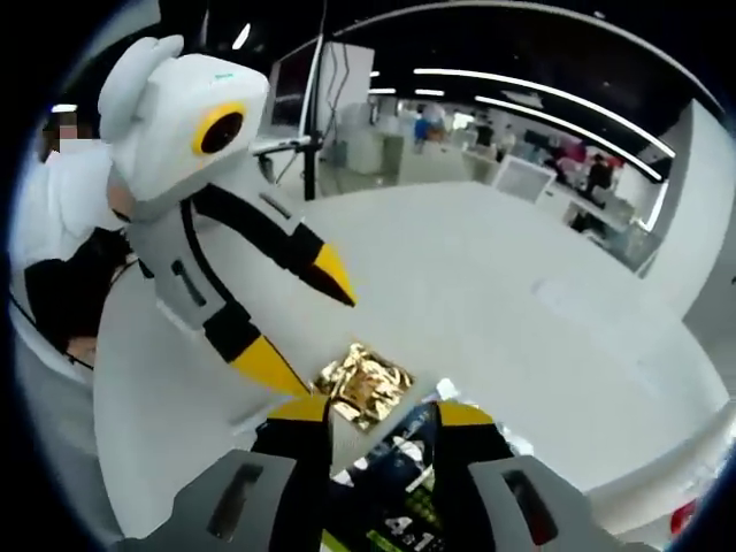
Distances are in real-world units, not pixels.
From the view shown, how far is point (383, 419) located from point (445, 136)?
9.502 ft

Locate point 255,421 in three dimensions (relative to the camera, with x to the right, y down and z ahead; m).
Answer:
(-0.096, 0.101, 0.144)

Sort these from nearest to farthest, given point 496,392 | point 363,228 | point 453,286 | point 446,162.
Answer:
point 496,392, point 453,286, point 363,228, point 446,162

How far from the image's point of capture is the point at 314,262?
0.493 ft

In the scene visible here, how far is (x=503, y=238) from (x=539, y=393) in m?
0.351

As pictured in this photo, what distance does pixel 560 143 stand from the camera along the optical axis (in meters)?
2.471

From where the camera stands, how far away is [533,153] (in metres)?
2.781

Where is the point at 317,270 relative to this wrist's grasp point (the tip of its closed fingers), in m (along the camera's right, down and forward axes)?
(-0.054, -0.066, 0.027)

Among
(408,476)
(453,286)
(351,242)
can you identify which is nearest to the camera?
(408,476)

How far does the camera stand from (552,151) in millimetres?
2614

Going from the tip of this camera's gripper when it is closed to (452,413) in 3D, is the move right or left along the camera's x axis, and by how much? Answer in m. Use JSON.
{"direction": "right", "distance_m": 0.018}

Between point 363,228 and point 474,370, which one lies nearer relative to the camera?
point 474,370

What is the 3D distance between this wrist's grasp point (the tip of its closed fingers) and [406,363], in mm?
81

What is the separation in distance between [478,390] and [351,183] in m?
2.913

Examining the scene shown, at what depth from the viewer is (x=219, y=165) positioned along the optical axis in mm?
95

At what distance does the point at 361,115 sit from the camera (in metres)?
2.762

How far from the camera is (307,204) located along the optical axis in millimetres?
468

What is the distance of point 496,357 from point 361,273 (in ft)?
0.611

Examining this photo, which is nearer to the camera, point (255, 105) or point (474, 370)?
point (255, 105)

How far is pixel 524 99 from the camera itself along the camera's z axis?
244.2cm

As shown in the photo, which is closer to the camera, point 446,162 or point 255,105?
point 255,105

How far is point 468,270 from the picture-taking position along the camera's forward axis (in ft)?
1.107

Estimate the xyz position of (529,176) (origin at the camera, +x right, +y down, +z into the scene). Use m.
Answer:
(0.967, -0.731, 1.285)

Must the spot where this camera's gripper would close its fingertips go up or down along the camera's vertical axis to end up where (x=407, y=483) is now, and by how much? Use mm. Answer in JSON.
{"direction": "down", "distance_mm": 76}

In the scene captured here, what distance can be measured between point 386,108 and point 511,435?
14.170 ft

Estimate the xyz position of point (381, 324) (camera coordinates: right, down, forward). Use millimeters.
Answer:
(-2, 38, 240)

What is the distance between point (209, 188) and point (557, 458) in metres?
0.323
